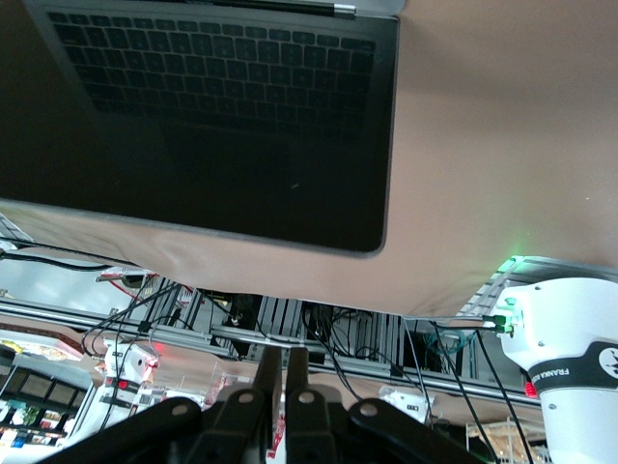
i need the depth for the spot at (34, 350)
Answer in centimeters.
151.6
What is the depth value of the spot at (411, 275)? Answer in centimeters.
58.3
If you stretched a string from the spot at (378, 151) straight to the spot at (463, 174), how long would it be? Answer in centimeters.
24.4
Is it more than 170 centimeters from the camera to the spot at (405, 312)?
no
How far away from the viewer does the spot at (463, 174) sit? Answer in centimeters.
39.3
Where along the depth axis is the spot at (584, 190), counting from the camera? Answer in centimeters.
38.3
